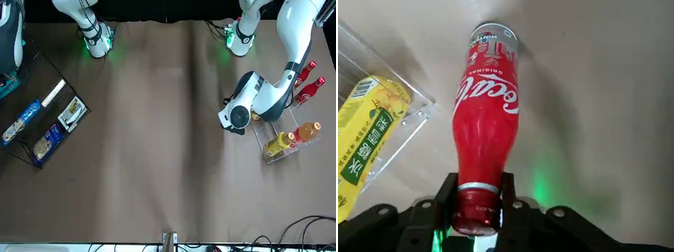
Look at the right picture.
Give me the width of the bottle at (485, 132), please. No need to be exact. 4cm.
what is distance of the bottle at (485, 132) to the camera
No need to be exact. 14cm.
